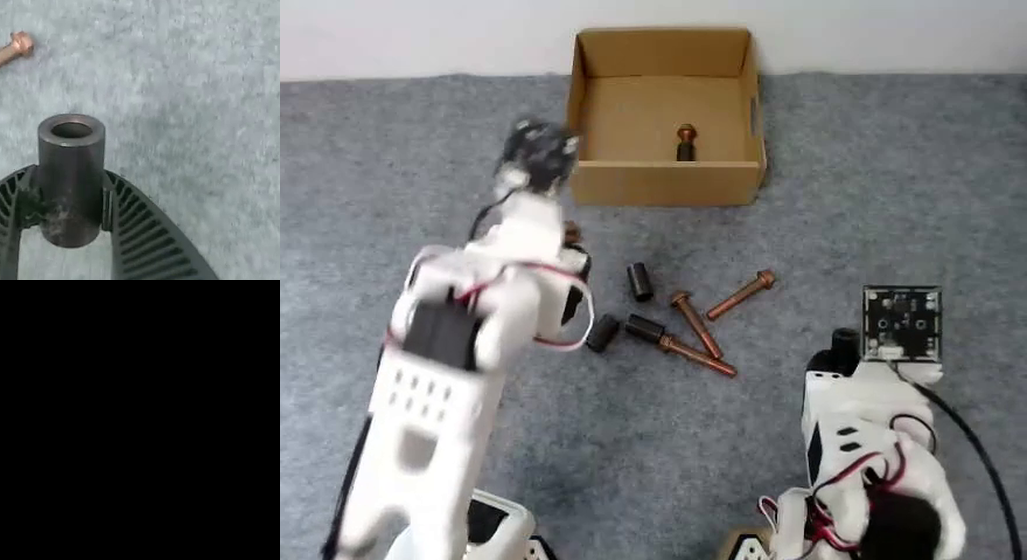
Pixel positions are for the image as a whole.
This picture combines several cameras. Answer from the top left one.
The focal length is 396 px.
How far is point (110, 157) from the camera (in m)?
0.270
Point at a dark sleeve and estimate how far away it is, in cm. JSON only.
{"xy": [70, 153], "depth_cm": 11.3}
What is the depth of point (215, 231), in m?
0.260
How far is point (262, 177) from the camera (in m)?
0.279
